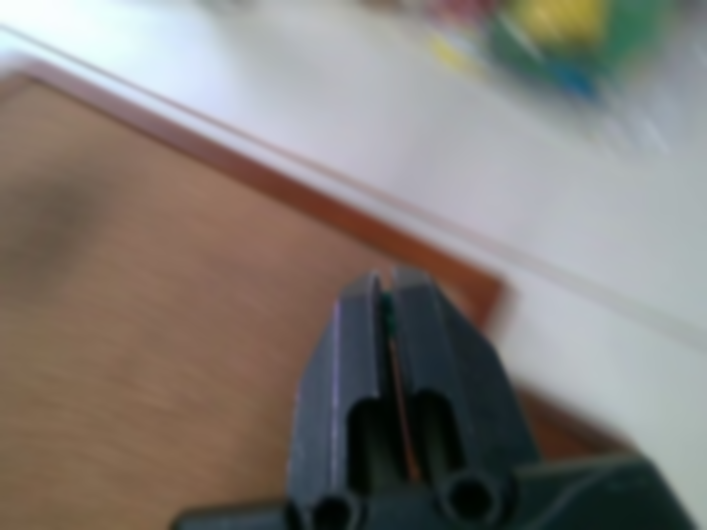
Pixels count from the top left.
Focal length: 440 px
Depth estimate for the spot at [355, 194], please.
Approximately 0.278 meters.
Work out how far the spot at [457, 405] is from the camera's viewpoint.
0.061 meters or so.
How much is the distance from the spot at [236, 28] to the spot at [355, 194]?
approx 0.206 meters
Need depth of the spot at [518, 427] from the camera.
Roughly 0.059 meters.
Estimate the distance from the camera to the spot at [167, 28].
Its depth is about 0.356 meters.
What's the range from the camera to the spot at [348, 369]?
It's 0.069 meters away.
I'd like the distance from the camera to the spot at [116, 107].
0.292 meters.
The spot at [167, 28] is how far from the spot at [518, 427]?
About 0.407 meters apart.
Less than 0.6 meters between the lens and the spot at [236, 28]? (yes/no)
Yes
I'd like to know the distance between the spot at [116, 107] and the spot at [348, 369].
Roughly 0.300 meters in a straight line.
